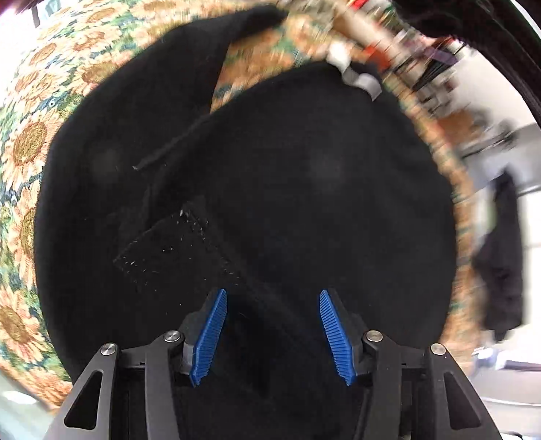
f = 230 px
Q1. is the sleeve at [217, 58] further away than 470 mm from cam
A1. no

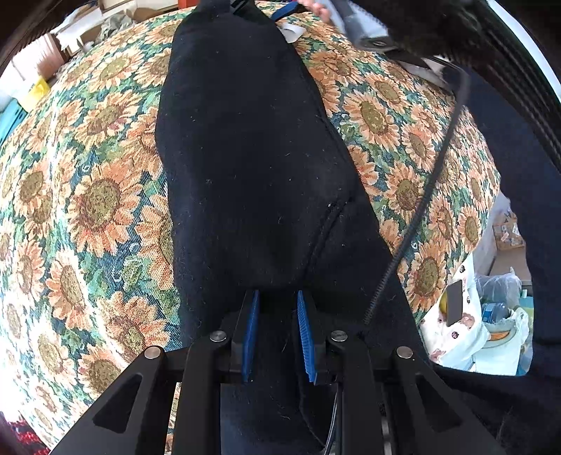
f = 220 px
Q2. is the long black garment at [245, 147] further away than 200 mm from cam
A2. no

